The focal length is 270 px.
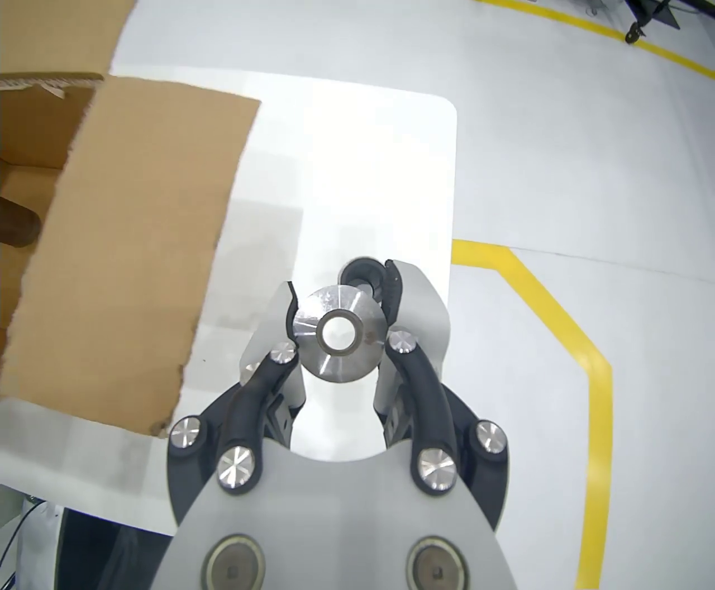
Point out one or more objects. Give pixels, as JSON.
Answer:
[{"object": "small metal cylinder", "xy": [339, 334]}]

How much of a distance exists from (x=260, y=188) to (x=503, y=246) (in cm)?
91.6

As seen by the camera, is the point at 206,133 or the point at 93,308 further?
the point at 206,133

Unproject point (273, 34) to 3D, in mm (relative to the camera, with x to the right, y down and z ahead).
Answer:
(-350, -1151, 1173)

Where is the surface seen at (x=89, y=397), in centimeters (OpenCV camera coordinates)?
(-14.8, 6.6, 14.1)

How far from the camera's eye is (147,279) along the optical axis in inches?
6.08

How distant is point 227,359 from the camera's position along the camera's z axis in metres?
0.301

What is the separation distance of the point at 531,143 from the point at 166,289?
1.402m

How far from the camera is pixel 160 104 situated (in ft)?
0.578

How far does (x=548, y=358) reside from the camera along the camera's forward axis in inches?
33.80

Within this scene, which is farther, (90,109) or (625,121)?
(625,121)

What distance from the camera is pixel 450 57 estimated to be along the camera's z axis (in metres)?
1.180

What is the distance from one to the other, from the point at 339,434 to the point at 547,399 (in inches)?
34.73

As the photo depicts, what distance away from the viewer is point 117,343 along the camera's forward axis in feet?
0.483

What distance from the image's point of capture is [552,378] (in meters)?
0.844

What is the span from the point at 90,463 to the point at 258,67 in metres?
1.431

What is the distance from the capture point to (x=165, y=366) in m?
0.146

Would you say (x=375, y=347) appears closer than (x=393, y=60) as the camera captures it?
Yes
